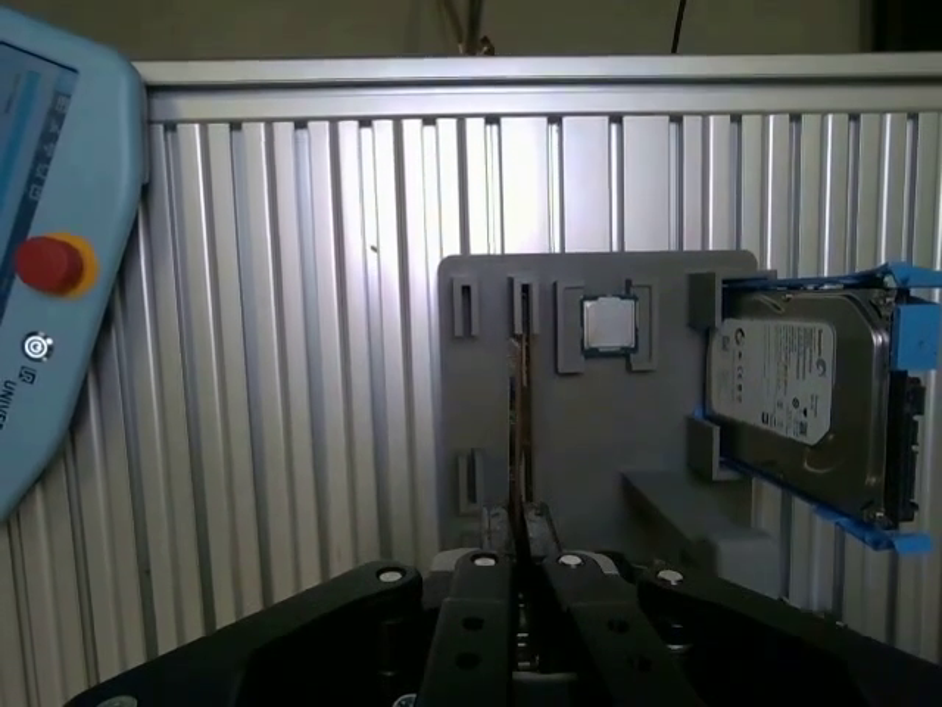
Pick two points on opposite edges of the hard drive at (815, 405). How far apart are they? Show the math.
Physical size ≈ 9.9 cm
Opposite edges: (815, 290), (815, 501)
Apparent size = 501 - 290 = 211 px
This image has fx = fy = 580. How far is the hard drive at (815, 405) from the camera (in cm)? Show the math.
Distance from the camera = focal length · physical size / apparent size = 580 · 9.9 / 211 = 27.2 cm
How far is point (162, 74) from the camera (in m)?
0.348
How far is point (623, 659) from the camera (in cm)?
8.2
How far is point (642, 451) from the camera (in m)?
0.380
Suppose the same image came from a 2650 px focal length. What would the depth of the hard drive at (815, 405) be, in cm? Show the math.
Distance from the camera = focal length · physical size / apparent size = 2650 · 9.9 / 211 = 124.3 cm
